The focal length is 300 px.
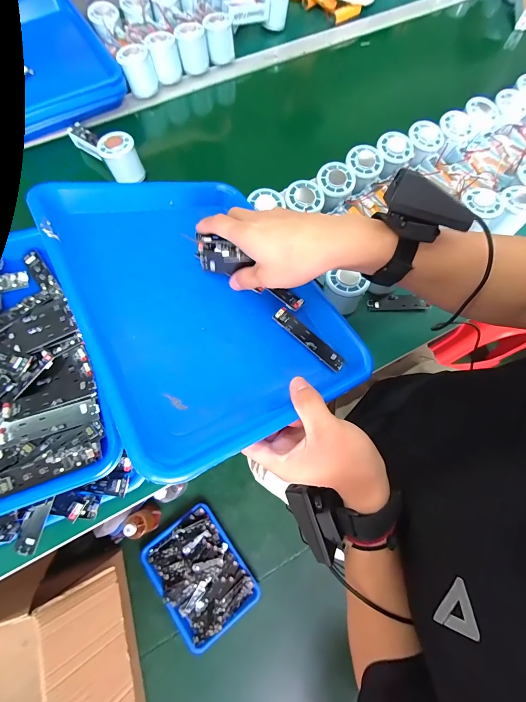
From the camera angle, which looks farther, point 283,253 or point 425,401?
point 425,401

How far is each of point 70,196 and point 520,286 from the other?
1.530 ft

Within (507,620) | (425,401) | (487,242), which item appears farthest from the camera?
(425,401)

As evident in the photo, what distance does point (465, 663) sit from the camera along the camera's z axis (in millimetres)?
173

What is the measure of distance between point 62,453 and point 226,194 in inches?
14.78

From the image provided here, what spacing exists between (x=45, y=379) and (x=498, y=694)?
44.3 centimetres

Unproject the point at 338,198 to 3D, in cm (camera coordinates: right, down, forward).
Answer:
(11.3, -22.8, 45.1)

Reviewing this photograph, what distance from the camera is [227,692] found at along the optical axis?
91.7 centimetres

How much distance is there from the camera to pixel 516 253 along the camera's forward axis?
0.925 feet

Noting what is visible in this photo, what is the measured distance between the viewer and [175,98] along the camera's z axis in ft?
1.958

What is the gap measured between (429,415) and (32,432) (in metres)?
0.446

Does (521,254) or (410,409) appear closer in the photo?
(521,254)

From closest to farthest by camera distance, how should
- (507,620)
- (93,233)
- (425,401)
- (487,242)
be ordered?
1. (507,620)
2. (487,242)
3. (93,233)
4. (425,401)

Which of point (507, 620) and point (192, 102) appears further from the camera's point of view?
point (192, 102)

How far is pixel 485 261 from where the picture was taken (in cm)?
27.5

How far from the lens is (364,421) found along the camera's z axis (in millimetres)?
453

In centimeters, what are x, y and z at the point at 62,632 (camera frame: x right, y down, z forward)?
(-40.8, 57.2, 61.3)

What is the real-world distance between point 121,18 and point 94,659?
50.90 inches

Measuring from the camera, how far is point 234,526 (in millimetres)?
1027

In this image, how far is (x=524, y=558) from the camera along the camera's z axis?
0.179 metres

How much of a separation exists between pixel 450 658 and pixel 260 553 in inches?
38.62

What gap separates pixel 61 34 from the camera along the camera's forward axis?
2.062ft

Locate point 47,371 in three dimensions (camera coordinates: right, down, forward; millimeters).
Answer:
(-247, 23, 345)
